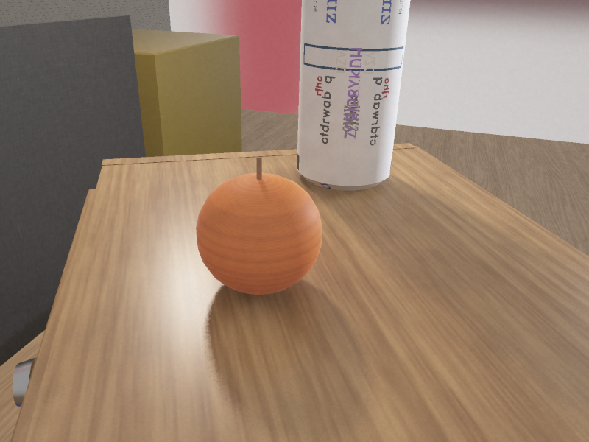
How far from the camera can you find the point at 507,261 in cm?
27.2

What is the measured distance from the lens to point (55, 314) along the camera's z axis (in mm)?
246

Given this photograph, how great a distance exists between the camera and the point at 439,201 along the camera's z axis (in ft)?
1.14

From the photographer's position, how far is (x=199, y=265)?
260 millimetres

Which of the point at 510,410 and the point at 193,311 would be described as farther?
the point at 193,311

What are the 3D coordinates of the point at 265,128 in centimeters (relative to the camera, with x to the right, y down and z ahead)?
(-25.9, -82.4, 438.4)

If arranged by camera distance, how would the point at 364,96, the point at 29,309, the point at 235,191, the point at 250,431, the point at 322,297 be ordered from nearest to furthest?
the point at 250,431 < the point at 235,191 < the point at 322,297 < the point at 364,96 < the point at 29,309

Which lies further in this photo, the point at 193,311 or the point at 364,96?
the point at 364,96

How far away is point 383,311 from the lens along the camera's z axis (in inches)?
8.96

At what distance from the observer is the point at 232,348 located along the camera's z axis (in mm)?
202

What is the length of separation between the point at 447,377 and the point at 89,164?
0.97 metres

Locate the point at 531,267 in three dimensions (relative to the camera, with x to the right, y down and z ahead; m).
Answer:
(0.129, 0.025, 0.268)

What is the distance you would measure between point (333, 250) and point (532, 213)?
9.657 ft

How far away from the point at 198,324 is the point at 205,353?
1.9 centimetres

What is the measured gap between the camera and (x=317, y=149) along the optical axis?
1.140 feet

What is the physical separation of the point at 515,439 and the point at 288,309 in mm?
104

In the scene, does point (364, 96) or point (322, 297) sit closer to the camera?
point (322, 297)

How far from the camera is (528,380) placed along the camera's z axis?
190 millimetres

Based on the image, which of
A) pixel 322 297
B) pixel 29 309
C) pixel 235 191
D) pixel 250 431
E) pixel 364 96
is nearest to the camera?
pixel 250 431

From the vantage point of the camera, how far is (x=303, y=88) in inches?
13.50

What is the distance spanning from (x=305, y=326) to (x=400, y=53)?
204 millimetres

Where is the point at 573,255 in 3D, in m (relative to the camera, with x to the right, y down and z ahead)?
(0.159, 0.020, 0.280)

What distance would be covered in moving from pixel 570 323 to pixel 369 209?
5.56 inches
